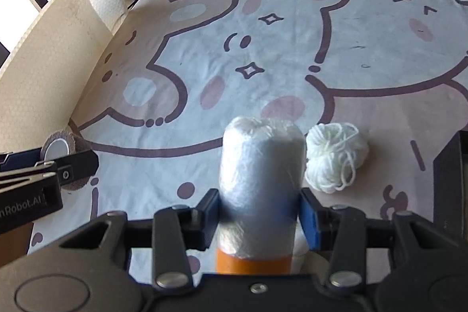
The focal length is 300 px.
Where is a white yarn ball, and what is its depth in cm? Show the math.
Location: (335, 160)
Edge pixels: (335, 191), (338, 122)
Size in pixels = sqrt((338 - 335)^2 + (191 - 122)^2) = 69 px
Actual size: about 6.4 cm
Distance = focal length * actual size / size in pixels = 300 * 6.4 / 69 = 27.8 cm
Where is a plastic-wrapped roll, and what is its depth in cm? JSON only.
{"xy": [260, 176], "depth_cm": 12.0}
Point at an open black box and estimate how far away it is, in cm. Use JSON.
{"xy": [450, 164], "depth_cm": 22.6}
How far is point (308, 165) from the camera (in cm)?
28.4
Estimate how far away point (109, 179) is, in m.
0.34
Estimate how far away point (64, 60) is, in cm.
39.3
